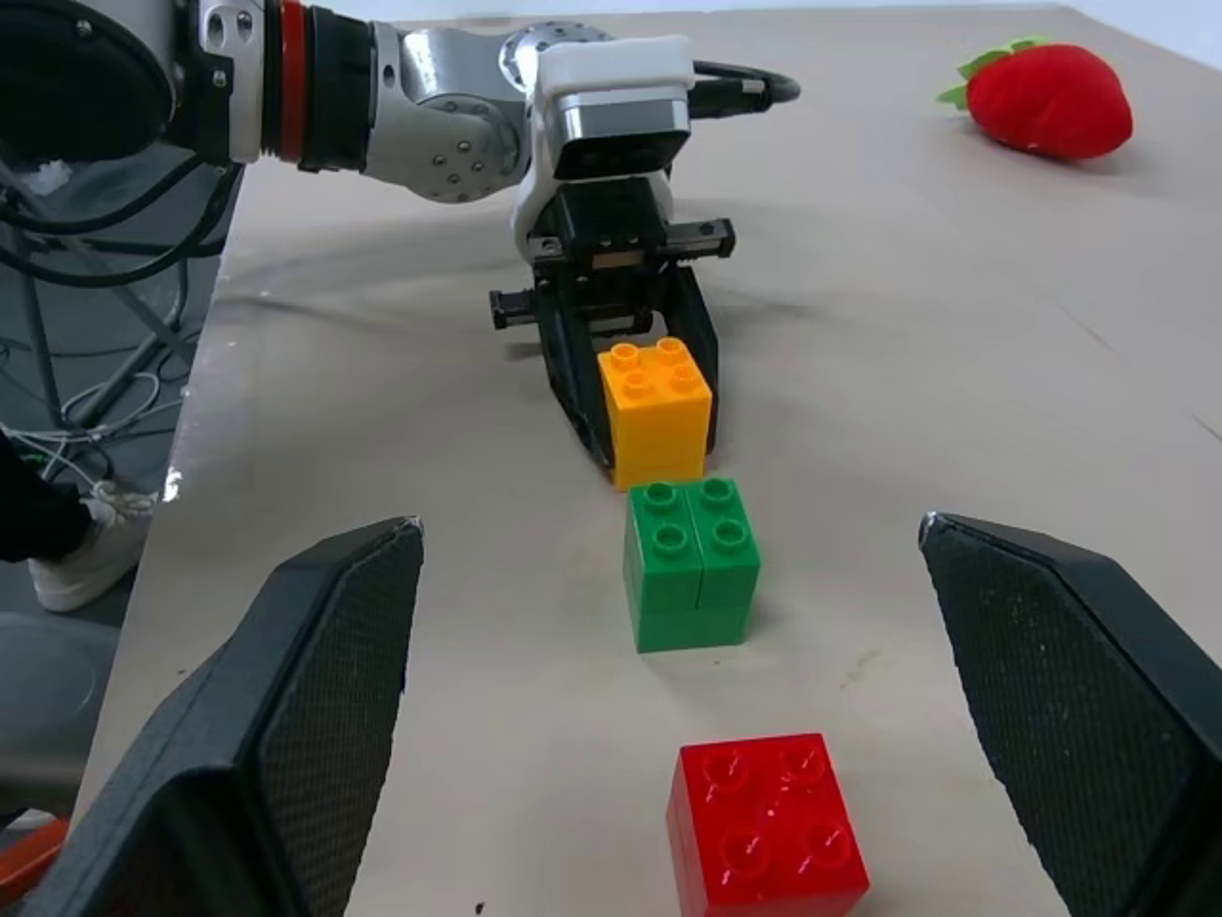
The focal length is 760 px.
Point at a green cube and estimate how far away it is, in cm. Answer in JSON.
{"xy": [722, 530], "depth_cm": 19.2}
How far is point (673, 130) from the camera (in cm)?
22.8
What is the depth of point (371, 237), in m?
0.377
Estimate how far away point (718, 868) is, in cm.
13.3
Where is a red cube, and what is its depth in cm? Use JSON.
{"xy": [757, 820], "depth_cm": 13.9}
